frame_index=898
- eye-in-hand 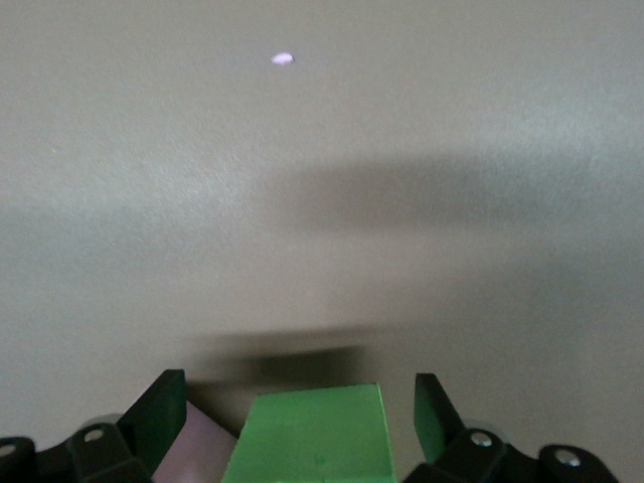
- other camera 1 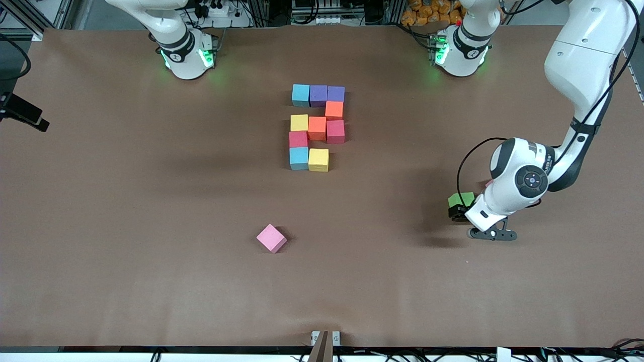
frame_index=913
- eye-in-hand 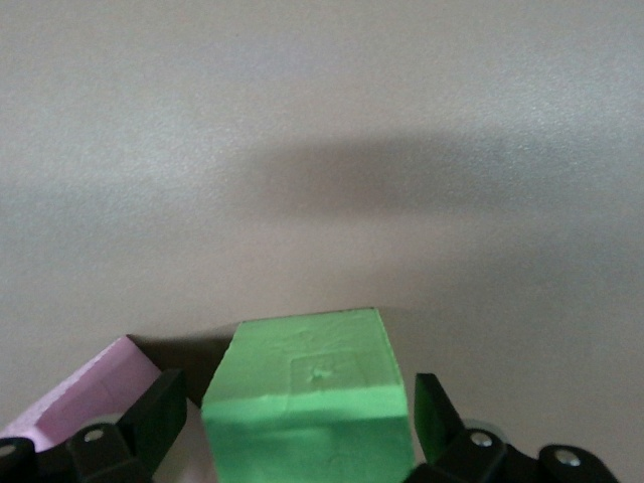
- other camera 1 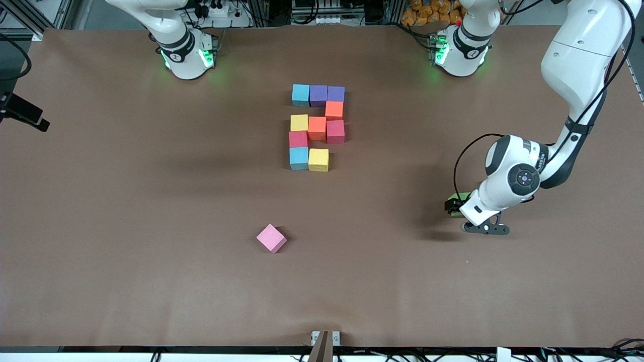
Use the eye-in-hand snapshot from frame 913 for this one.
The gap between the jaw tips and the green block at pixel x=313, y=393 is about 0.06 m.
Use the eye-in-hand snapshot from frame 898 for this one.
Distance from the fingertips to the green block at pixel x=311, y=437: 0.02 m.
